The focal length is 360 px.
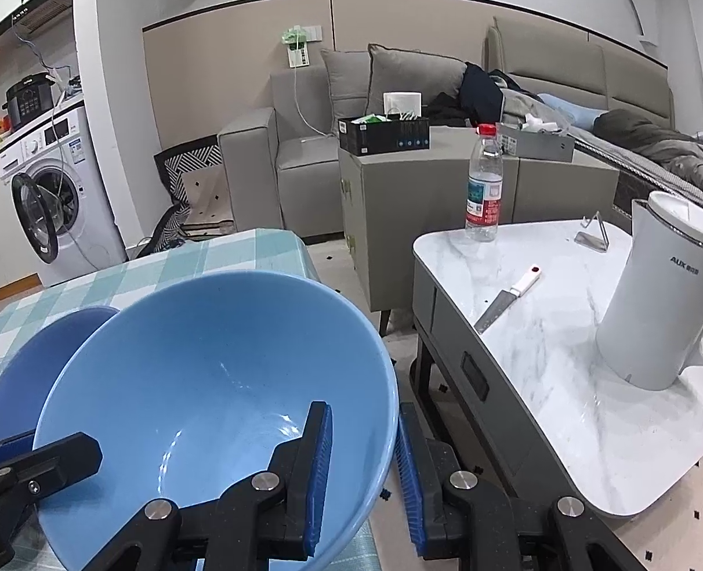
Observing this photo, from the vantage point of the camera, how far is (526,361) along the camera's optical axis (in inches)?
15.91

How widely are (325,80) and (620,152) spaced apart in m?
1.421

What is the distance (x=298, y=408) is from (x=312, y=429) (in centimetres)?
8.8

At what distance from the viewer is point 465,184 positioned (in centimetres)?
72.8

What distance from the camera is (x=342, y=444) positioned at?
0.147 meters

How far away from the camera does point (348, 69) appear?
1.466 m

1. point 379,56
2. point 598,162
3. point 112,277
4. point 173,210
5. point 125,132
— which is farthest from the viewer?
point 173,210

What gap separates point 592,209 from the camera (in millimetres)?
800

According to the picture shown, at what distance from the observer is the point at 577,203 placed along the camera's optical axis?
0.782 m

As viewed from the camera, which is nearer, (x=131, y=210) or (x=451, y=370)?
(x=451, y=370)

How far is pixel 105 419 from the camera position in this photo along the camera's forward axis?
0.485 feet

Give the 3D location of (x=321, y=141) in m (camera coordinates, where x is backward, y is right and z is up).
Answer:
(-1.538, -0.138, 0.665)

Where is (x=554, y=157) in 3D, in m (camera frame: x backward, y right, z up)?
(-0.726, 0.486, 0.326)

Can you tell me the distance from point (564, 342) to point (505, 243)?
0.287 meters

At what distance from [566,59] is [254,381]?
253.7 cm

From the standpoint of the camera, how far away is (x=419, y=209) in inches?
29.42

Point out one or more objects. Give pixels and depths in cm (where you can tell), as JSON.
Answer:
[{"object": "dark bowl", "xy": [36, 366]}, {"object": "knife", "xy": [506, 302], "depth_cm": 49.7}, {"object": "water bottle", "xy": [483, 186]}, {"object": "white marble side table", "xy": [605, 378], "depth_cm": 36.2}, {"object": "white kettle", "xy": [674, 296]}]

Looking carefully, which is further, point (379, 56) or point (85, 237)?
point (85, 237)
